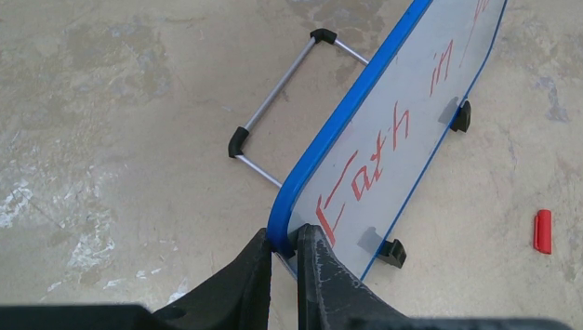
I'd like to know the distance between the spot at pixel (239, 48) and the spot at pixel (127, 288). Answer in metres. They're about 0.216 metres apart.
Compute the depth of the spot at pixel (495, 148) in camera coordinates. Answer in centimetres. It's 38.5 centimetres away.
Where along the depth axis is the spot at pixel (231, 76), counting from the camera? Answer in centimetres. Roughly 35.0 centimetres.
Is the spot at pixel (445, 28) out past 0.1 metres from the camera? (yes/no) yes
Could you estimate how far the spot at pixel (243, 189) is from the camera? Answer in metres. Roughly 0.326 metres.
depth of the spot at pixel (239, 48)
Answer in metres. Depth: 0.359 metres.
